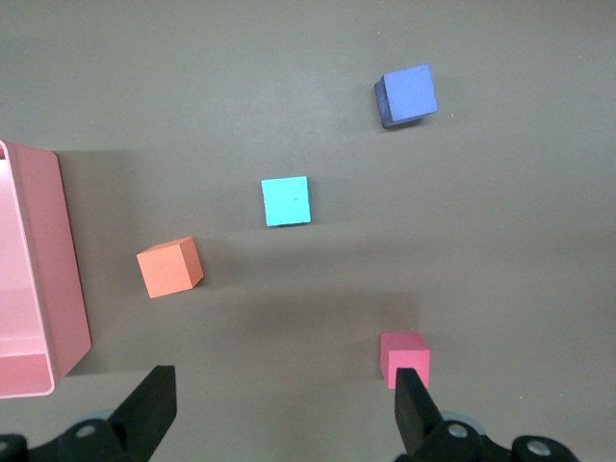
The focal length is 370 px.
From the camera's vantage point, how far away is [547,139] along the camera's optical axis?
1.750ft

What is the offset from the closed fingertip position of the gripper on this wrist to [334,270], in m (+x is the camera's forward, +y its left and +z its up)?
(0.396, -0.045, 0.009)

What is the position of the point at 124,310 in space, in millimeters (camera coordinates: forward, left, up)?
(564, 283, -114)

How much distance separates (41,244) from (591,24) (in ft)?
2.576

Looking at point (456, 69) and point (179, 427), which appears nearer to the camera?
point (456, 69)

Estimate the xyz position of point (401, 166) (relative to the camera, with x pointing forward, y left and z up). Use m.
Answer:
(0.536, -0.130, 0.098)

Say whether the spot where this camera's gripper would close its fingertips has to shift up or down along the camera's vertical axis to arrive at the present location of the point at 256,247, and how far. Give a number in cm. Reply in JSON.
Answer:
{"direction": "up", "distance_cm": 4.4}

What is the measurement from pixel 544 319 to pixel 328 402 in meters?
0.365

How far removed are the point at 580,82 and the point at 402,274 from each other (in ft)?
1.210

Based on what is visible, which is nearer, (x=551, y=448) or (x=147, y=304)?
(x=551, y=448)

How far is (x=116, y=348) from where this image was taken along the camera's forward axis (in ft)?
1.884

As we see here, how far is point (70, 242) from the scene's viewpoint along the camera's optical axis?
21.10 inches

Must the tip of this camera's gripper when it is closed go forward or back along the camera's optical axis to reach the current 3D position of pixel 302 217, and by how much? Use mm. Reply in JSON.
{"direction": "forward", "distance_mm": 320}

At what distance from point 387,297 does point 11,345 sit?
1.901ft

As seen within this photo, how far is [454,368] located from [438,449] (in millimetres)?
553

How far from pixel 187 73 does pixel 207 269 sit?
27.7 cm

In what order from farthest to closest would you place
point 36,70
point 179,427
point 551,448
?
point 179,427 → point 36,70 → point 551,448

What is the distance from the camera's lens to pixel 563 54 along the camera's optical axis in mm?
514

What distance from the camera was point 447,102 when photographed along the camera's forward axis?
52.2cm

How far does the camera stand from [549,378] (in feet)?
1.959

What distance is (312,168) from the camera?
21.02 inches

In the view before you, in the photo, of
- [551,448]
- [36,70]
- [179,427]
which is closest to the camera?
[551,448]

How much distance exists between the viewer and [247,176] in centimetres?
53.4

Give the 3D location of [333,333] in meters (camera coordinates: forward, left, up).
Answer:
(0.577, -0.035, -0.152)

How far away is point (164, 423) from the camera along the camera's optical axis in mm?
138

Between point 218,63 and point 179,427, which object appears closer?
point 218,63

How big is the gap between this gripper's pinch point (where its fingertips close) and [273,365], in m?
0.445
